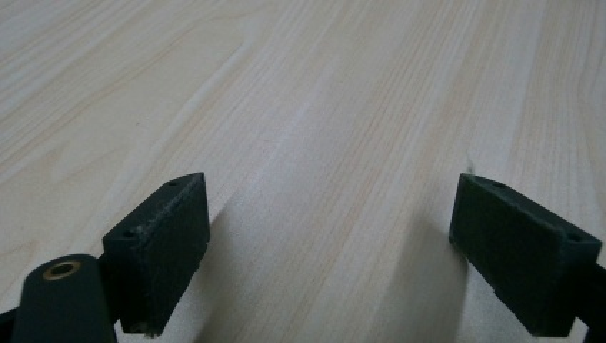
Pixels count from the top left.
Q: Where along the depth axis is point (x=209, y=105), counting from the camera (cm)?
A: About 12.9cm
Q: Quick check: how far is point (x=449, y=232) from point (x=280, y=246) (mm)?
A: About 56mm
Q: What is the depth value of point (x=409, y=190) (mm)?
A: About 111mm
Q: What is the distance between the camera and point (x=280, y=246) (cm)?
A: About 10.1cm
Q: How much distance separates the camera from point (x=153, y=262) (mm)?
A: About 62mm
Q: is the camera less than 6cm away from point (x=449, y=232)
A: No
